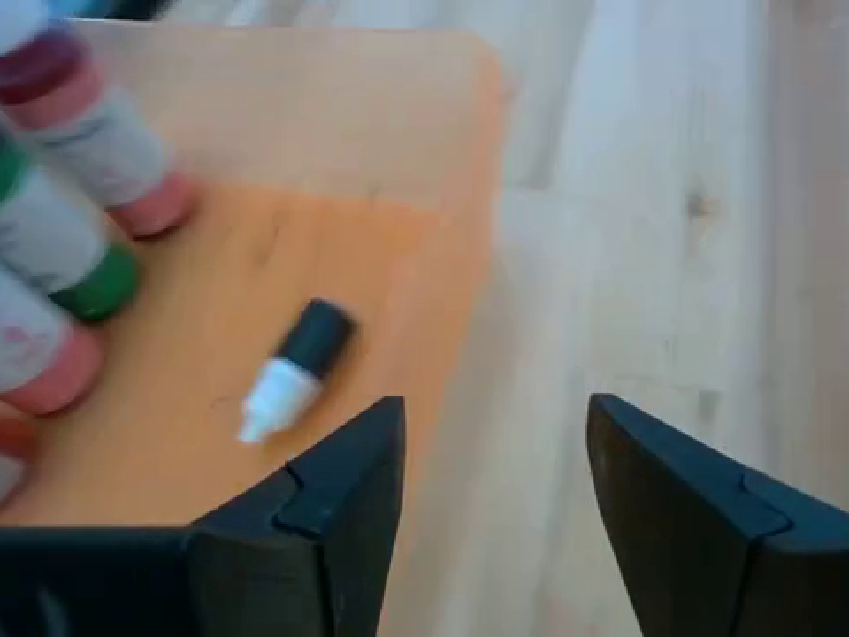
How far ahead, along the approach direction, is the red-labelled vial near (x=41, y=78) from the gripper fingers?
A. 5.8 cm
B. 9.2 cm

B. 9.2 cm

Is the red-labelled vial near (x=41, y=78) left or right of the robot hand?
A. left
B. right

A. left

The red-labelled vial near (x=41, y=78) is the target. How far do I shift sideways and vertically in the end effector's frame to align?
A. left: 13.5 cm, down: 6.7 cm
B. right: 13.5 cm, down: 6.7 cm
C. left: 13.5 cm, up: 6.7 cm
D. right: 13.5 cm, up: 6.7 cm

C. left: 13.5 cm, up: 6.7 cm

